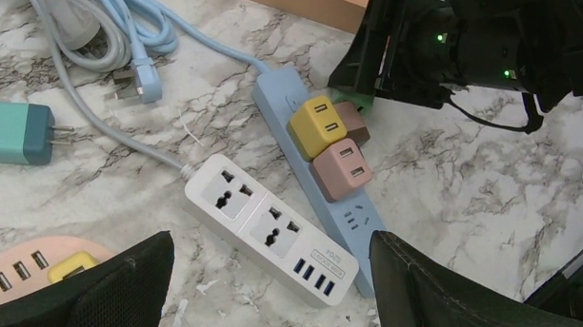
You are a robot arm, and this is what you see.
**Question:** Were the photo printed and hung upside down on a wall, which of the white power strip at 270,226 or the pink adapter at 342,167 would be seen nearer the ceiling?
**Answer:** The white power strip

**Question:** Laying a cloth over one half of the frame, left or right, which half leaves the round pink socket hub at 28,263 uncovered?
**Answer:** Right

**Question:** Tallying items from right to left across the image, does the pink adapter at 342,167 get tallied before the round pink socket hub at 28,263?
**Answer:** Yes

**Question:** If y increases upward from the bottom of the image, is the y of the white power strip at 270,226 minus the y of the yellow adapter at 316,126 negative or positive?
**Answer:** Negative

